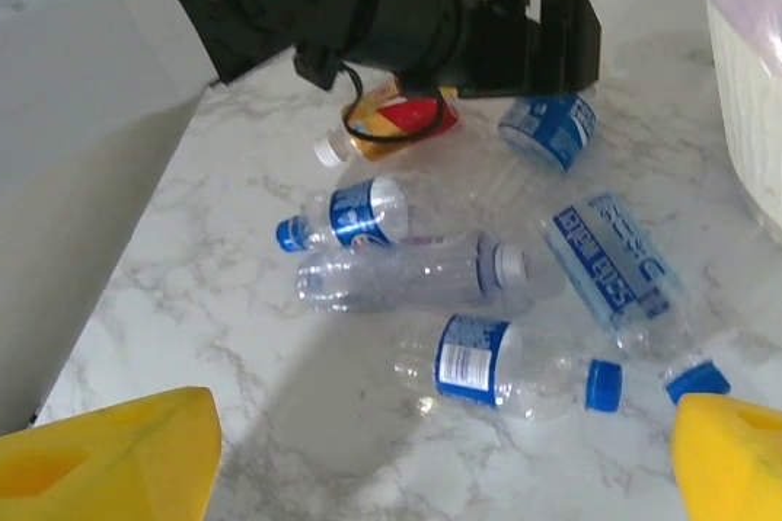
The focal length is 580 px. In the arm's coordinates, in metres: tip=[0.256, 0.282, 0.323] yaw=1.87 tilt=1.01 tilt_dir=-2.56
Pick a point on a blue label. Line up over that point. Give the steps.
Blue label: pixel (469, 342)
Spot straight below the gripper: (660, 500)
Offset right in the image ~ -0.096 m
Offset up in the image ~ 0.090 m
Image right, in the arm's axes = (cos(yaw), sin(yaw)) = (cos(1.87), sin(1.87)) = (-0.295, 0.956)
Image up, in the arm's axes = (-sin(yaw), cos(yaw)) = (-0.956, -0.295)
Move = offset right * image right + offset up * image up = -0.096 * (-0.295, 0.956) + 0.090 * (-0.956, -0.295) = (-0.058, -0.118) m
Target = tip + move = (0.256, 0.282) + (-0.058, -0.118) = (0.198, 0.164) m
Distance to move = sqrt((-0.058)**2 + (-0.118)**2) = 0.131 m
Lined up to begin with (within 0.02 m)? 0.131 >= 0.02, so no
